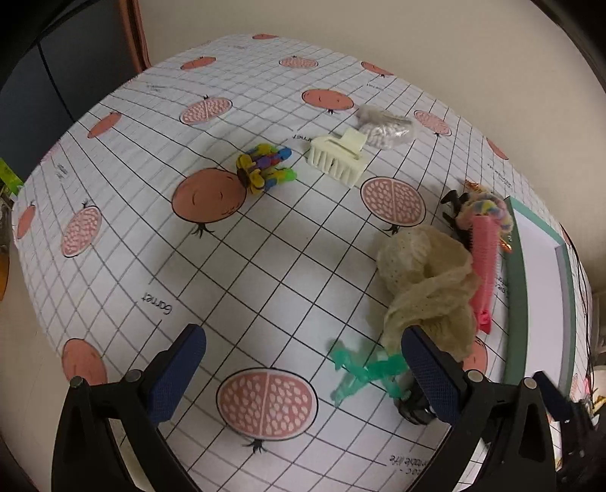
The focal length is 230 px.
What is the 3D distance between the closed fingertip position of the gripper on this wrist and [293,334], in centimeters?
3.7

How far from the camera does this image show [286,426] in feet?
0.448

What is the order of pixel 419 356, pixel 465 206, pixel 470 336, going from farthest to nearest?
pixel 465 206, pixel 470 336, pixel 419 356

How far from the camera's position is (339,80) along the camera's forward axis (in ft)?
0.959

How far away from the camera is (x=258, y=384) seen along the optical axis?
0.146 meters

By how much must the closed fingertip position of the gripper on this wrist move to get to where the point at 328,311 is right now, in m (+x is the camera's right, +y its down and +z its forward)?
(0.020, 0.004, 0.039)

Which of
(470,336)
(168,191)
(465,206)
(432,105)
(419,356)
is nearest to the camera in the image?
(419,356)

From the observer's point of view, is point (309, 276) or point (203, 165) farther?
point (203, 165)

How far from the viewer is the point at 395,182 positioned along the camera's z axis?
0.726 ft

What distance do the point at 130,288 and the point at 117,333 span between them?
0.041 meters

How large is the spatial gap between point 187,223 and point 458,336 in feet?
0.782

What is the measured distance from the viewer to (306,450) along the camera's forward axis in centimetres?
13.0

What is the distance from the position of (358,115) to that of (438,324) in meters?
0.262

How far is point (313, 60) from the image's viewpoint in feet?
1.042

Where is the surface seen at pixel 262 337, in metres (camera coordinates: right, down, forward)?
(-0.028, 0.055, 0.158)

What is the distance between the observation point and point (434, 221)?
21.1 centimetres

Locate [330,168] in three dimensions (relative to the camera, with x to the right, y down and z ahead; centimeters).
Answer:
(2.7, -8.6, 20.4)

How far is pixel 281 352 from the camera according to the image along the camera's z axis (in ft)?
0.512

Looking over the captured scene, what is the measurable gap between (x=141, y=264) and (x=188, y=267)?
48 millimetres

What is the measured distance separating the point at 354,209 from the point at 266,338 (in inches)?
5.23

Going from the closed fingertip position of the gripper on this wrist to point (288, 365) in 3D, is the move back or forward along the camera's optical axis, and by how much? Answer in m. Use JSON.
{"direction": "forward", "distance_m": 0.023}

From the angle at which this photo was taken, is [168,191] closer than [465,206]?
No

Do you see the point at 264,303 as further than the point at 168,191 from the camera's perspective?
No

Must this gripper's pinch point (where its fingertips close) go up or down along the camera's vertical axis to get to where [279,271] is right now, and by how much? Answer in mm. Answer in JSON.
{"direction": "up", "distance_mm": 26}

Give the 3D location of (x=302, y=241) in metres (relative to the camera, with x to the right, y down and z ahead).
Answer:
(0.000, -0.015, 0.187)

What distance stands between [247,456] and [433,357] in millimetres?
150

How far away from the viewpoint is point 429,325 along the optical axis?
0.507 feet
